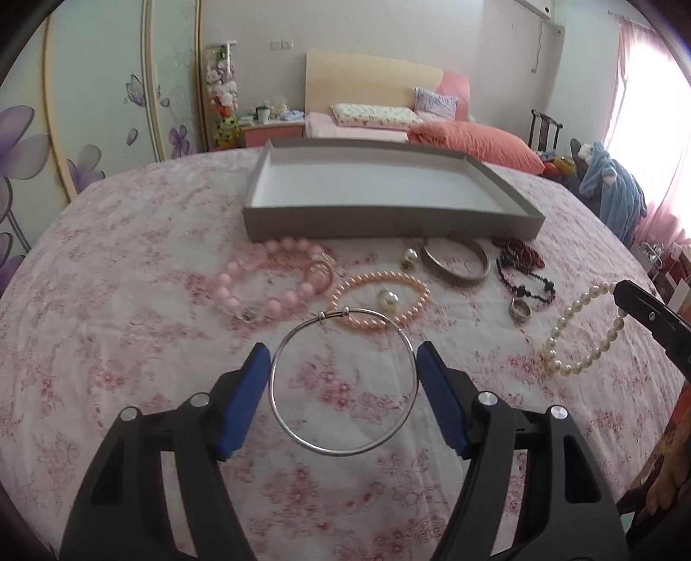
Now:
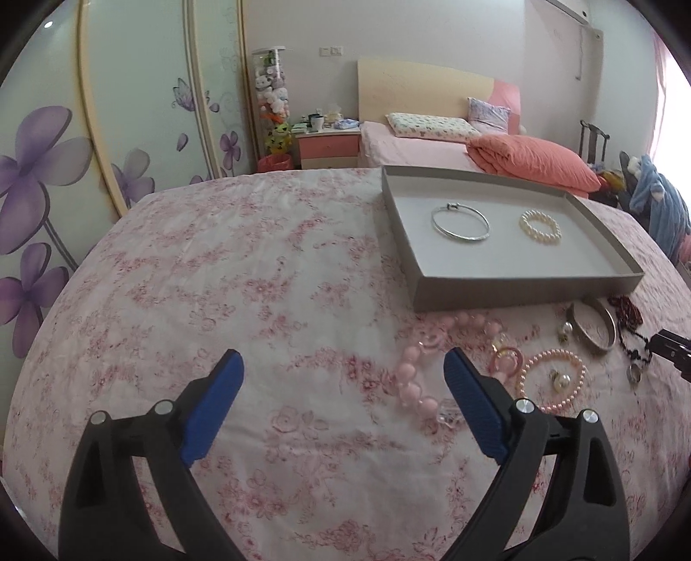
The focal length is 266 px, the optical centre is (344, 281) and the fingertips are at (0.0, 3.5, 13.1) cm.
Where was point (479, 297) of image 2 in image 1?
[309, 227]
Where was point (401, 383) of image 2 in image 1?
[219, 289]
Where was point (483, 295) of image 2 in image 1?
[312, 224]
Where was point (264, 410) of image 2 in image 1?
[127, 311]
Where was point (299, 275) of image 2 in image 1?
[177, 225]
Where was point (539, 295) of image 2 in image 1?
[383, 226]
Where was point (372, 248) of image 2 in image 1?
[238, 203]
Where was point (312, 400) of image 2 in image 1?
[157, 303]
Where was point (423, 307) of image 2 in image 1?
[255, 236]
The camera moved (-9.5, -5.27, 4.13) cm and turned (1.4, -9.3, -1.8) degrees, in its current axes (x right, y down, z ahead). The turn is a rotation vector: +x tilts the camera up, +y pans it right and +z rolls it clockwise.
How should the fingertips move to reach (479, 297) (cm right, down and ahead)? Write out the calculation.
Match in image 1: (309, 227)
Lens distortion: too large to triangulate
Depth by eye ≈ 17.6 cm
Right of the camera ≈ 9.8 cm
Down from the camera ≈ 1.2 cm
From the fingertips = (right, down, depth) - fingertips = (9.8, 1.2, 17.6) - (0.0, 3.5, 13.1) = (9.8, -2.3, 4.5) cm
Is that point where the fingertips would close? no
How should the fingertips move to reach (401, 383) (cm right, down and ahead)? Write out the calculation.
Match in image 1: (219, 289)
Lens distortion: too large to triangulate
Depth by eye ≈ 14.8 cm
Right of the camera ≈ 3.4 cm
Down from the camera ≈ 6.1 cm
From the fingertips = (right, down, depth) - fingertips = (3.4, 6.1, 14.8) - (0.0, 3.5, 13.1) = (3.4, 2.6, 1.7) cm
Is that point where the fingertips would close? no
